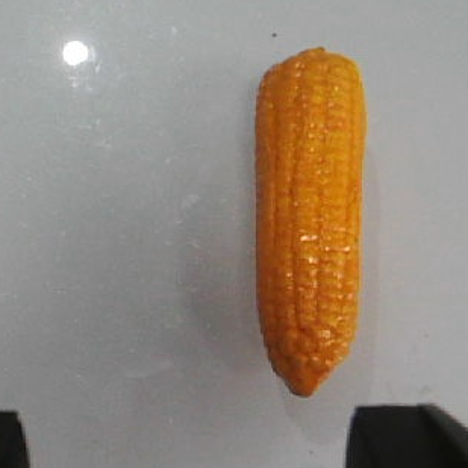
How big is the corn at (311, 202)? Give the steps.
True span ≈ 13.3 cm
Opposite edges: (311, 50), (311, 393)
Span in the image = 393 − 50 = 343 px
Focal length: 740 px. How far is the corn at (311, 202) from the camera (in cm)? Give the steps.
Distance from the camera = focal length × true span / span in the image = 740 × 13.3 / 343 = 28.7 cm
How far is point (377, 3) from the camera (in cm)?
34.3
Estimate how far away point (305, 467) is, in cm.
29.6
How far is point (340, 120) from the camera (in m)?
0.284
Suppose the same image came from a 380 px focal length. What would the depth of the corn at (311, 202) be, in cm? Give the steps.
Distance from the camera = focal length × true span / span in the image = 380 × 13.3 / 343 = 14.7 cm
